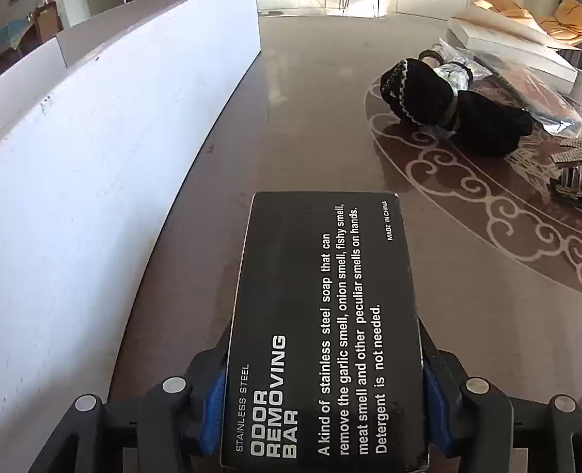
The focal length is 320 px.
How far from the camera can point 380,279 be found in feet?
0.338

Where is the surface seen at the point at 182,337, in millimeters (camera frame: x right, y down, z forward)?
(-49, 44, 132)

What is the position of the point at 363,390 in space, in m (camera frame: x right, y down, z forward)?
(0.020, 0.043, 0.079)

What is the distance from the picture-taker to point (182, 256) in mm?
159

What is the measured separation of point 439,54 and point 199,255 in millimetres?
303

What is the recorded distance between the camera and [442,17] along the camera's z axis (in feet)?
6.593

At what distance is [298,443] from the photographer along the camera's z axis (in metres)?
0.072

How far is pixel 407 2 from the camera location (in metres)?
2.004

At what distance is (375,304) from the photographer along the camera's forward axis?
97 millimetres

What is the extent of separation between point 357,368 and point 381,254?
0.139 ft

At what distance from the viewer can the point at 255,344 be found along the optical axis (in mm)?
93

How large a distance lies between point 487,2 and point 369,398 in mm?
2591

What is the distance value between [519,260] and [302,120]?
0.178m

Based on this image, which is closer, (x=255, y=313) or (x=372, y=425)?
(x=372, y=425)

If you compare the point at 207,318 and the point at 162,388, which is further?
the point at 207,318

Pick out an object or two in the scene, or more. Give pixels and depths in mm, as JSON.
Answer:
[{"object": "long white board", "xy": [72, 175], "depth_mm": 96}, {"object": "flat white box", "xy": [511, 40], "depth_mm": 341}, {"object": "brown round table", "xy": [309, 117], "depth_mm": 231}, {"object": "black box", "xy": [326, 339], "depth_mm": 91}]

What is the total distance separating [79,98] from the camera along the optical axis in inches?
3.60

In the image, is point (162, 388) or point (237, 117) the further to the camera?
point (237, 117)
